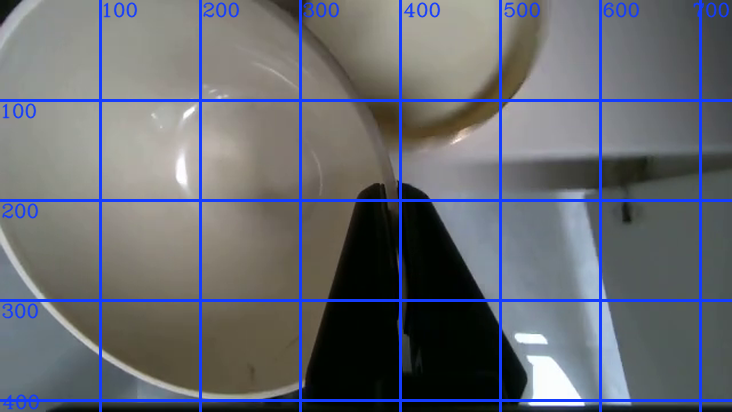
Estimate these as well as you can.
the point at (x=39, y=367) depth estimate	580 millimeters
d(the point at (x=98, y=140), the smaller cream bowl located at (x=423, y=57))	188 millimeters
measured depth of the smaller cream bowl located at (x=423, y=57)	245 millimeters
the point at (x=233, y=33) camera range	126 millimeters
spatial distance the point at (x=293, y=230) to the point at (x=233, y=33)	84 millimeters
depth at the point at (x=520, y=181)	477 millimeters
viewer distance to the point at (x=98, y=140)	148 millimeters
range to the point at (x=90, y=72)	133 millimeters
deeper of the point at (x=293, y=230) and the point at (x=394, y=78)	The point at (x=394, y=78)
